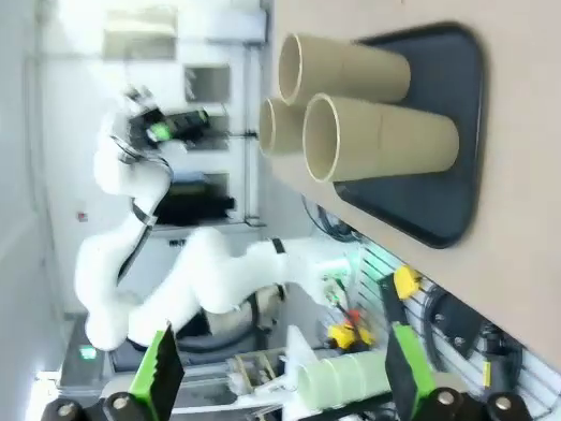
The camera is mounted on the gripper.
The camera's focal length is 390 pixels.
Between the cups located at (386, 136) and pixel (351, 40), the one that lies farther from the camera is pixel (351, 40).
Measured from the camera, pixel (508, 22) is 0.31 m away.
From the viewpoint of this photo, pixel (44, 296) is 3.56 m away.
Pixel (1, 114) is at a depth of 2.74 m.
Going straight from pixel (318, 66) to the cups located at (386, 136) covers 0.12 m.
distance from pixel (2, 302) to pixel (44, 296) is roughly 1.08 m
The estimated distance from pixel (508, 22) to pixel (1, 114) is 3.68 m.
